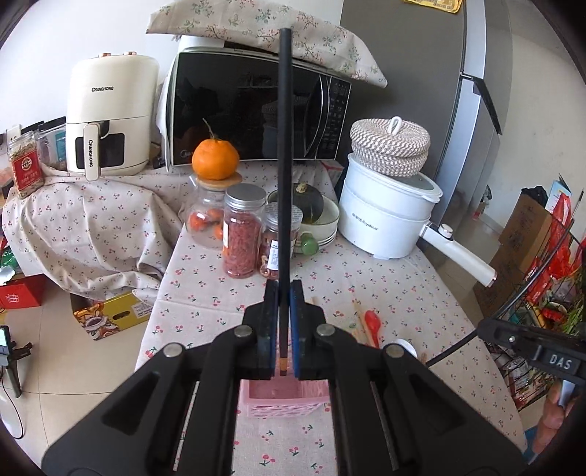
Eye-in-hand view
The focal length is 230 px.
The camera sees the spot at (x=111, y=122) at a depth of 33 centimetres.
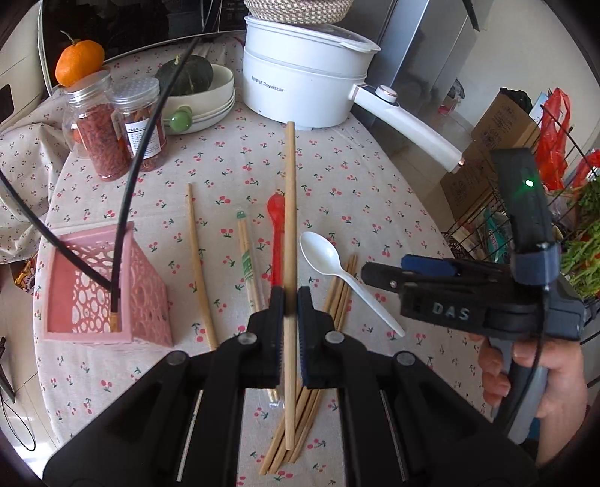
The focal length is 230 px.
The camera sees the spot at (x=399, y=320) at a depth of 23 centimetres.
